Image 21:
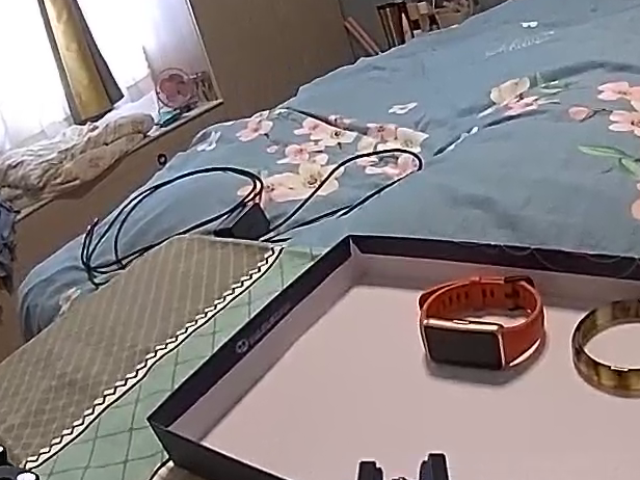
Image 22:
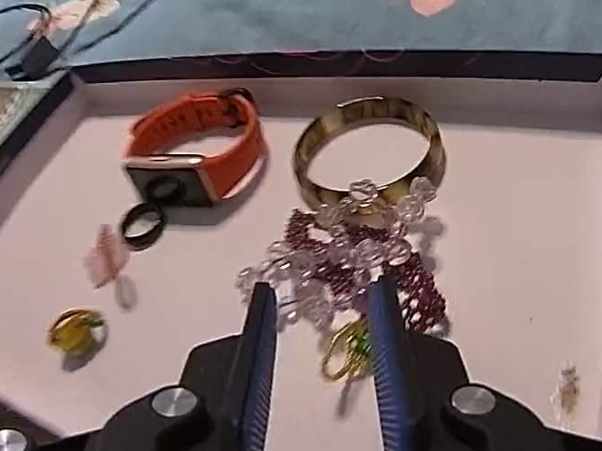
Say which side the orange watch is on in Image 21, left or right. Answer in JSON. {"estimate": "right"}
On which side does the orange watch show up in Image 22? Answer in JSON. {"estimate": "left"}
